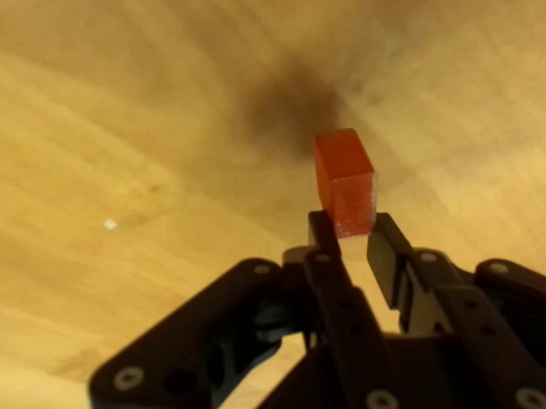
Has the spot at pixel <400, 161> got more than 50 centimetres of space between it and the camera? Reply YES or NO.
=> NO
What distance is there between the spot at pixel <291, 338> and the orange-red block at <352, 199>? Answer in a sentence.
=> The distance from the spot at pixel <291, 338> to the orange-red block at <352, 199> is 21.3 centimetres.
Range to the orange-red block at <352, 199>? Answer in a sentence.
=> From the lens, the orange-red block at <352, 199> is about 14.8 centimetres away.
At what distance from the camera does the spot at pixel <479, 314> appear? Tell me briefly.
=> The depth of the spot at pixel <479, 314> is 9.2 centimetres.
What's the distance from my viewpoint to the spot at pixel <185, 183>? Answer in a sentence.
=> The scene depth at the spot at pixel <185, 183> is 19.3 centimetres.
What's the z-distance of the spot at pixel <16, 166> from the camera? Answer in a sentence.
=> From the lens, the spot at pixel <16, 166> is about 17.9 centimetres away.
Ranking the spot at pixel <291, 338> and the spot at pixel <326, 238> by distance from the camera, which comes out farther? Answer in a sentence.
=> Of the spot at pixel <291, 338> and the spot at pixel <326, 238>, the one with the larger depth is the spot at pixel <291, 338>.
